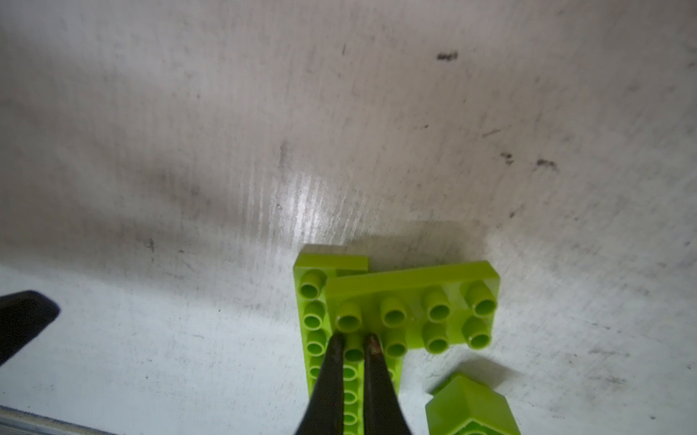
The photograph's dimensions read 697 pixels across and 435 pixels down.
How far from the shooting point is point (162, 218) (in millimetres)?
107

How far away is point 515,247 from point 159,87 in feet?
0.499

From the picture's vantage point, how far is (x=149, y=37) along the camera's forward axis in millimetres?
81

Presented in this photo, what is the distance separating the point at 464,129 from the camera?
8.9cm

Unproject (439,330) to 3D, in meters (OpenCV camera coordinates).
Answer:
(0.033, 0.043, 0.095)

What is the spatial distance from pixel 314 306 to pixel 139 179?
8.8 centimetres

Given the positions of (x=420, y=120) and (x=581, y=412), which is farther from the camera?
(x=581, y=412)

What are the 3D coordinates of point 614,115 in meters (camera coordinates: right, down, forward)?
(0.091, -0.032, 0.086)

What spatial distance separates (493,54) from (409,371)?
5.76 inches

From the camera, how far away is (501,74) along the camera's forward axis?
0.082m

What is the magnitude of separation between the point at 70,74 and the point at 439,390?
217 millimetres

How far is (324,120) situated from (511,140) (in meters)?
0.069

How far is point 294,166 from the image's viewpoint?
0.315 ft

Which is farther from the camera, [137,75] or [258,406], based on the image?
[258,406]

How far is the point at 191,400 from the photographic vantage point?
0.158 meters

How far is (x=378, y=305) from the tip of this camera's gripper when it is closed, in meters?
0.020

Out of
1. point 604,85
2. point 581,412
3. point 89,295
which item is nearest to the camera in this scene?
point 604,85

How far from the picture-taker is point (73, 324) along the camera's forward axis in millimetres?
134

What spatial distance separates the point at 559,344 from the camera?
128 millimetres

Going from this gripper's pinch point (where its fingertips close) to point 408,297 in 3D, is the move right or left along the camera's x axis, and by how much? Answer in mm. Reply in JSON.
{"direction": "right", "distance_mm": 20}

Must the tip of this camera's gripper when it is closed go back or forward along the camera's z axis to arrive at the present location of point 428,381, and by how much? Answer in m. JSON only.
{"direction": "forward", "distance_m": 0.046}

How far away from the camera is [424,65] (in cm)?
8.2

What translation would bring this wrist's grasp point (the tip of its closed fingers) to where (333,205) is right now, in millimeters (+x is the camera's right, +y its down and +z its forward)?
(-9, -54, 7)

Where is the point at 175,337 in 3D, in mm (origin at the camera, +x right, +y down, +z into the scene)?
(-100, 65, 135)

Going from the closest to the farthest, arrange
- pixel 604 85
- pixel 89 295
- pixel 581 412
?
pixel 604 85
pixel 89 295
pixel 581 412

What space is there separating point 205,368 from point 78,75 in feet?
0.474

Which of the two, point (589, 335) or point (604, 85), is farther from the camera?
point (589, 335)
